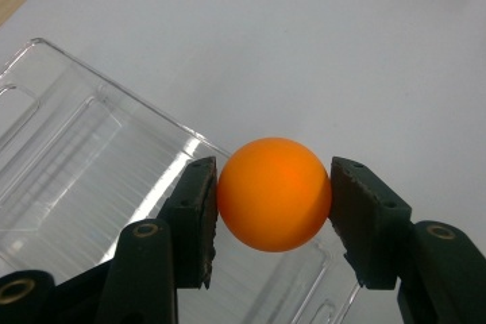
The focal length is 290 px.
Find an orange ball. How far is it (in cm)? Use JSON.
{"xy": [273, 189], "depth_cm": 8.0}
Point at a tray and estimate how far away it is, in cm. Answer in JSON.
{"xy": [78, 154], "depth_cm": 24.8}
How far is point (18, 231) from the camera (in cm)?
23.3
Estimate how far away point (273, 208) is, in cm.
7.9
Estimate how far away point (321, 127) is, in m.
0.251
